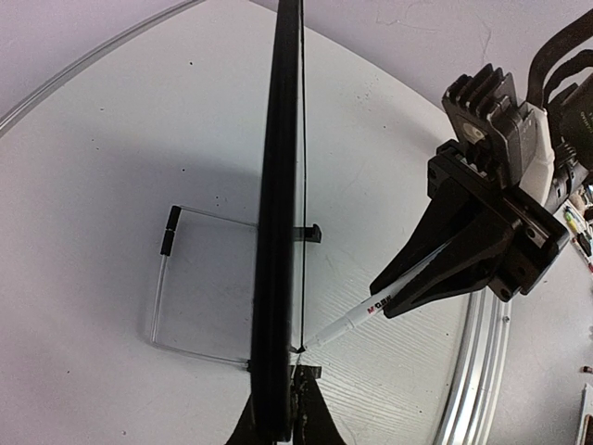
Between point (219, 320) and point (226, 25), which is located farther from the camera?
point (226, 25)

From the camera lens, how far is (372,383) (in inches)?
12.43

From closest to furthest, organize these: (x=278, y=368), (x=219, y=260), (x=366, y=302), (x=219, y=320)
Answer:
(x=278, y=368)
(x=366, y=302)
(x=219, y=320)
(x=219, y=260)

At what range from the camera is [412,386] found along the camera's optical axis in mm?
326

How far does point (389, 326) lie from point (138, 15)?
0.69 m

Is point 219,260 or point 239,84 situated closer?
point 219,260

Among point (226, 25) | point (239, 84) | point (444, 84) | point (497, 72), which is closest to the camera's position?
point (497, 72)

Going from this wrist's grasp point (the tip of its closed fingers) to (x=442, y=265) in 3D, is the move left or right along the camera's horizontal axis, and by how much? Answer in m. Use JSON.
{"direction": "right", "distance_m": 0.080}

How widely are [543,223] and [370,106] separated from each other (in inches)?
17.86

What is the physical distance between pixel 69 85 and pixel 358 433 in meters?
0.61

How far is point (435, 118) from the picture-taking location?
0.60 metres

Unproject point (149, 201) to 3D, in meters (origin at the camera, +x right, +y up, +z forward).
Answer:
(-0.160, 0.018, 0.339)

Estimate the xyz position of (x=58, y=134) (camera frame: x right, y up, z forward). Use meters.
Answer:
(-0.310, 0.110, 0.337)

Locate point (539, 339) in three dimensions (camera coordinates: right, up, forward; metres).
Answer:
(0.450, -0.220, 0.411)

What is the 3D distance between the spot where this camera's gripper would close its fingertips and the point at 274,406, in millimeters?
43

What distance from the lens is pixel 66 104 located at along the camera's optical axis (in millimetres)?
361

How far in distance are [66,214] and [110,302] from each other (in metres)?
0.12

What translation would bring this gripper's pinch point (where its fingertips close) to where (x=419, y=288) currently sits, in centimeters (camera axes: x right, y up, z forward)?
(6.8, 1.4, 6.0)

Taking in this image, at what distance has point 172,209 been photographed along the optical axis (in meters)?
0.34

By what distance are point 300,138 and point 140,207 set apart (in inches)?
9.56

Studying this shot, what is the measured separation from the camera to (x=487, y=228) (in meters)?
0.14

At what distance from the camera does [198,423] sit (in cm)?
25.0

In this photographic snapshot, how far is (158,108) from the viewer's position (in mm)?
402

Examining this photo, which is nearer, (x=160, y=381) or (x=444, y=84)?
(x=160, y=381)

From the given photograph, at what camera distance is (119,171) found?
34.3 centimetres

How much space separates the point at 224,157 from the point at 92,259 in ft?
0.68

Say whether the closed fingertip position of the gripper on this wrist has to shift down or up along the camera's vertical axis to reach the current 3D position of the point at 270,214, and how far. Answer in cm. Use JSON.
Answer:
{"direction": "up", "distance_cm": 5.2}
